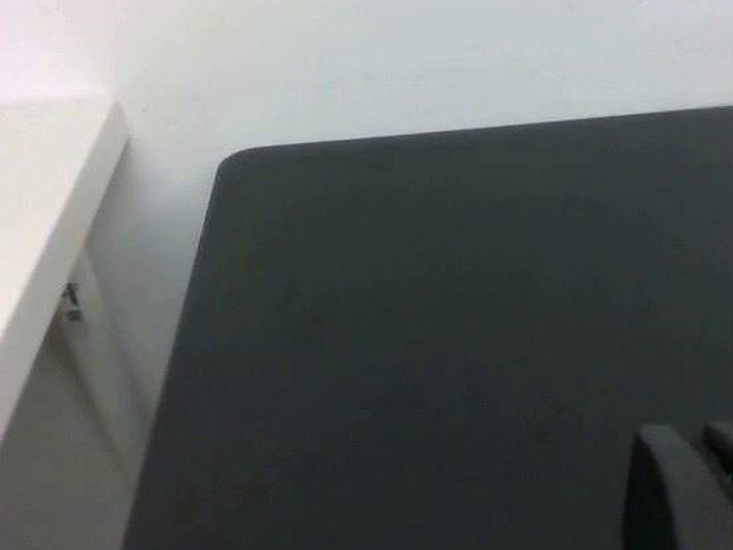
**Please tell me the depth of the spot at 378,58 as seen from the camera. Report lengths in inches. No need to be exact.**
About 24 in.

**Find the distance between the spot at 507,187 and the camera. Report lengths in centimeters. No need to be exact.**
57 cm or so.

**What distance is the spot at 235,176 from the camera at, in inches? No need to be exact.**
About 24 in from the camera.

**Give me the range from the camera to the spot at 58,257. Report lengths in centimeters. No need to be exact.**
54 cm.

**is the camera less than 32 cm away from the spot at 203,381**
nope

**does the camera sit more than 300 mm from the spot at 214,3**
yep

